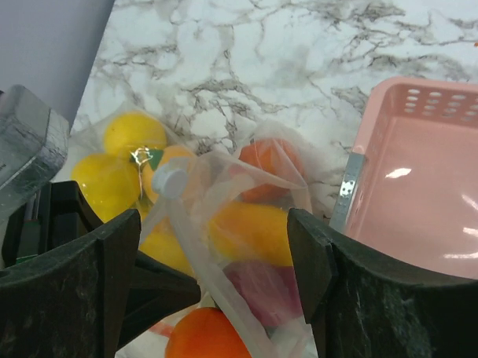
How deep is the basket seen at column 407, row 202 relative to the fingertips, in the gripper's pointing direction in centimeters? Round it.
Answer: 8cm
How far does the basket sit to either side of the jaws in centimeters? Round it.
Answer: Right: 18cm
